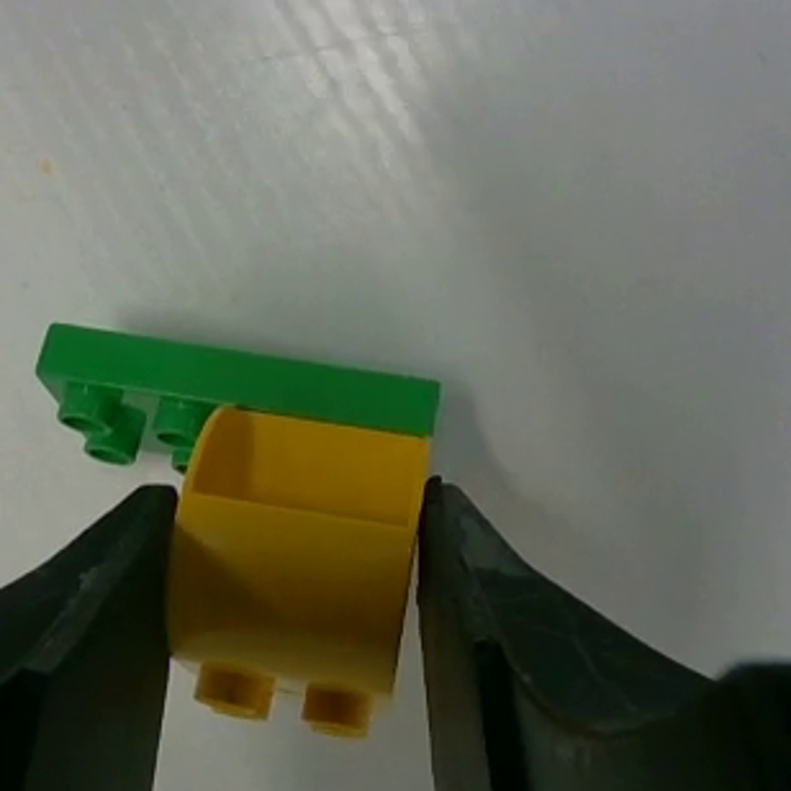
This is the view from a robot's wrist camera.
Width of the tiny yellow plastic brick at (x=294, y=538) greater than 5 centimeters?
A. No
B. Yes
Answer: A.
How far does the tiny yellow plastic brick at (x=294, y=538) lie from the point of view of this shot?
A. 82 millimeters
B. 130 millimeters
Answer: B.
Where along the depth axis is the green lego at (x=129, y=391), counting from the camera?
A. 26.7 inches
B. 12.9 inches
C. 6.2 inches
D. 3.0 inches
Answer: C.
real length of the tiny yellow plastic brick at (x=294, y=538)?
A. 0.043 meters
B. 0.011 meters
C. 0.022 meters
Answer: A.
